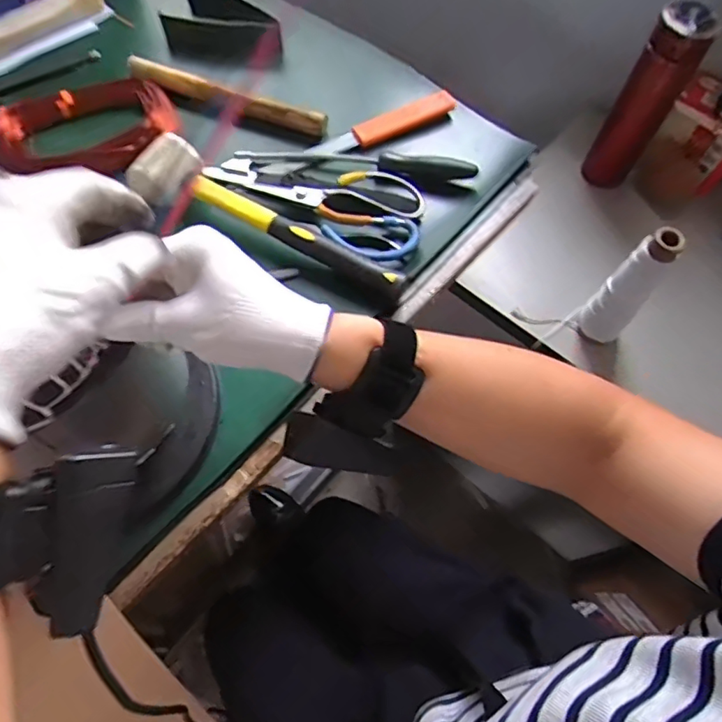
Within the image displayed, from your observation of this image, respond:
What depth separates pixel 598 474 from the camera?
32.6 cm

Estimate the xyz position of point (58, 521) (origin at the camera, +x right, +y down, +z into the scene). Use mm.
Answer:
(-112, 59, 205)

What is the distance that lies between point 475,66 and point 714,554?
123.7cm

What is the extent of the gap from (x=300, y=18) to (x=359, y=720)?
87.0 cm

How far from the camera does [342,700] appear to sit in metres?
0.576

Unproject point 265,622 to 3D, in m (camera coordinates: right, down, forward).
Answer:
(-0.109, 0.300, 0.635)

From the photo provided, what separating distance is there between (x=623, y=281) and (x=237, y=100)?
48.1 cm

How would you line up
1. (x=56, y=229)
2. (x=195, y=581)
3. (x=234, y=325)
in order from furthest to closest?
(x=195, y=581)
(x=234, y=325)
(x=56, y=229)

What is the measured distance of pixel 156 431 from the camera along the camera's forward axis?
0.427 m

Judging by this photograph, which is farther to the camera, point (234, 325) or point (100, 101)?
point (100, 101)

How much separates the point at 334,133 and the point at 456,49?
1.876 ft

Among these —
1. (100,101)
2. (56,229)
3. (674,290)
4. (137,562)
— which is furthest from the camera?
(674,290)

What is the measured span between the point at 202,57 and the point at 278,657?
29.60 inches

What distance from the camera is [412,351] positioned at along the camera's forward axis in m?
0.312

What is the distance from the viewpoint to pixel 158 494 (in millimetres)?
421

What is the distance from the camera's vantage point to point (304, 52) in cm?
81.4

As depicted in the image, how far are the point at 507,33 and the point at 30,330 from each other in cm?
115.1

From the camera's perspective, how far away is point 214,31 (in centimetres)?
71.7

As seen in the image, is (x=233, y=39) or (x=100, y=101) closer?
(x=100, y=101)

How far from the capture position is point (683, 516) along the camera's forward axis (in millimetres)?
296

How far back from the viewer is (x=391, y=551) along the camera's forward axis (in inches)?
25.41

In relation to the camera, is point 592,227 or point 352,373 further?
point 592,227

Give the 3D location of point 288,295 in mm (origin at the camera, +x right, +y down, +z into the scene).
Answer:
(-41, -37, 311)
